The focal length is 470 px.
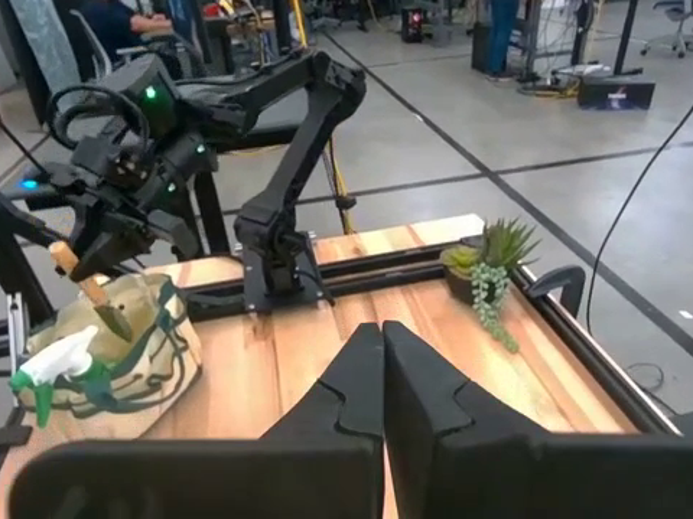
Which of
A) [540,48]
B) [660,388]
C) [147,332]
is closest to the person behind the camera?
[147,332]

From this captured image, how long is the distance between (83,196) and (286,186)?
0.287m

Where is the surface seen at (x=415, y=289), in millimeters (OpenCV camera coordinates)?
(111, 48, 767)

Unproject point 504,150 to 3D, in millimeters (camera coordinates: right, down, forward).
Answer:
(1162, -803, 3477)

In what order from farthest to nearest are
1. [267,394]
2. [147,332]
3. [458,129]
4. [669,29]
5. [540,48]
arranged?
1. [669,29]
2. [540,48]
3. [458,129]
4. [267,394]
5. [147,332]

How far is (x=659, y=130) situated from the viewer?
3555mm

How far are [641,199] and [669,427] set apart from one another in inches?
104.32

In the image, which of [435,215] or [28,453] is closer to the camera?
[28,453]

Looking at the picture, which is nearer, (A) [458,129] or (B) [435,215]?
(B) [435,215]

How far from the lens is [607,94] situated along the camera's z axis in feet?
13.219

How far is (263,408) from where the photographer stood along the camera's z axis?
0.587 metres

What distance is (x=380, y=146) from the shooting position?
12.246ft

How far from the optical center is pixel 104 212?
1.556 feet

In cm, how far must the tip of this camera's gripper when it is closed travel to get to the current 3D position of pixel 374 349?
2.2

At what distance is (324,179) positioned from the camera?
329.3 cm

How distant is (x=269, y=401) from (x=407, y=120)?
3.932 m

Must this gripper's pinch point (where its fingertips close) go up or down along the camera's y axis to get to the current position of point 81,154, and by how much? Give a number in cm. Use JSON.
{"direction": "up", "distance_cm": 12.3}

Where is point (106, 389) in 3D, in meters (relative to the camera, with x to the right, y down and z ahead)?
(-0.238, 0.129, 0.455)

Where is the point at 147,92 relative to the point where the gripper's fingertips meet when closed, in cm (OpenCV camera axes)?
(-21.1, -19.0, 36.4)

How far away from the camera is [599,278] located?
7.080 feet

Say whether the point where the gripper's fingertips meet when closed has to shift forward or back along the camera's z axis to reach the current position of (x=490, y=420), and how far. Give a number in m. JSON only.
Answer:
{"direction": "back", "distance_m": 0.046}

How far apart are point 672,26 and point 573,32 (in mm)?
1732

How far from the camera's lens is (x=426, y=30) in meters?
6.782

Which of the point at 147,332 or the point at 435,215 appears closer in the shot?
the point at 147,332

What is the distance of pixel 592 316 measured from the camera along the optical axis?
196.1cm

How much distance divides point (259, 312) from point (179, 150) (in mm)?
296

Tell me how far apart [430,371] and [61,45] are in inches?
200.84
